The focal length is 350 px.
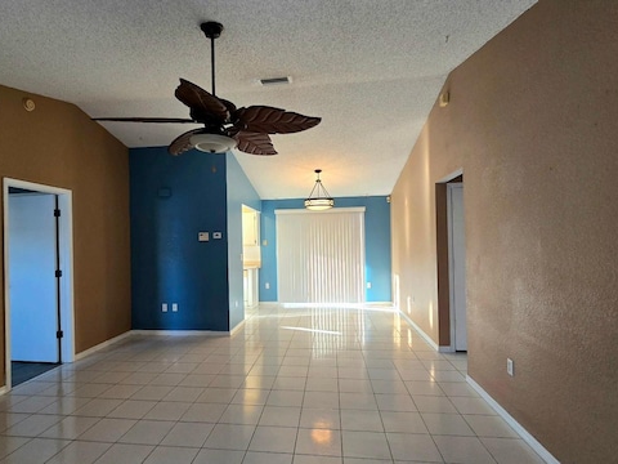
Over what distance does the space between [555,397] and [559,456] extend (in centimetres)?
32

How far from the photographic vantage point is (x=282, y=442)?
231cm

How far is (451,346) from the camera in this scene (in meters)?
4.27

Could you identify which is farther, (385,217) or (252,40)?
(385,217)

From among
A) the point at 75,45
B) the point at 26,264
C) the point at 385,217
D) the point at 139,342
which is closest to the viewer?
the point at 75,45

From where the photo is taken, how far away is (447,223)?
164 inches

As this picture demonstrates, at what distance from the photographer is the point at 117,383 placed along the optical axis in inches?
131

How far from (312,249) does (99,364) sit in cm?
483

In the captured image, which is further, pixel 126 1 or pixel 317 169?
pixel 317 169

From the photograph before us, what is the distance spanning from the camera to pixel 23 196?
12.8ft

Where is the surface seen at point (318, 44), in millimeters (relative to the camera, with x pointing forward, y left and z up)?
(2734, -68, 1441)

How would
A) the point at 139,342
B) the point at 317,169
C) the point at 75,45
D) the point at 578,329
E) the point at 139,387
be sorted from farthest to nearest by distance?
the point at 317,169 > the point at 139,342 > the point at 139,387 > the point at 75,45 > the point at 578,329

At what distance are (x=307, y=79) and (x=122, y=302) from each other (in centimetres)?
395

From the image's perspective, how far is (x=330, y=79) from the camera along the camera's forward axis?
341cm

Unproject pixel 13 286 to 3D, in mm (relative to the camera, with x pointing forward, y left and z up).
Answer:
(3974, 3467, -642)

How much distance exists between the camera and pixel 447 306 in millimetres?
4252

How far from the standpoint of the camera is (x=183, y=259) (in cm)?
513

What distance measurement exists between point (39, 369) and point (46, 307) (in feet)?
2.19

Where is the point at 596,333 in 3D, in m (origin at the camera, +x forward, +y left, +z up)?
(1.82, -1.41, -0.50)

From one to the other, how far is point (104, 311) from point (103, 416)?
7.36ft

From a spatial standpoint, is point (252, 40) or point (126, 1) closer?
point (126, 1)

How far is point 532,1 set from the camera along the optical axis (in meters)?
2.26

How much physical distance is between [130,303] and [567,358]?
515cm
